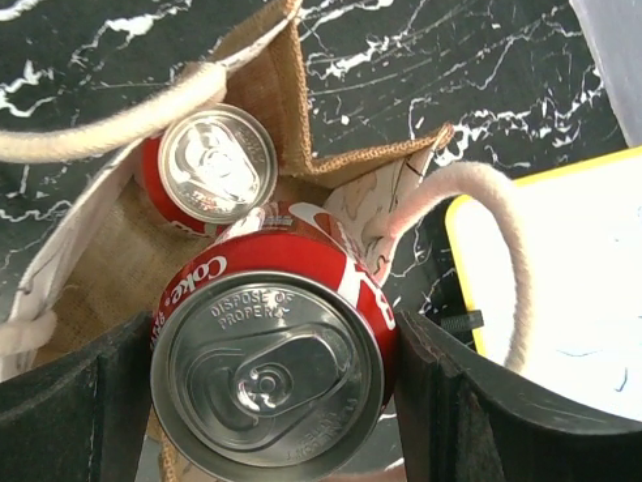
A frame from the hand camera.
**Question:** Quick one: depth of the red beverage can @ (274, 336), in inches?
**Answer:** ~4.5 inches

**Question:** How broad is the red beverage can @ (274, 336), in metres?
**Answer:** ~0.061 metres

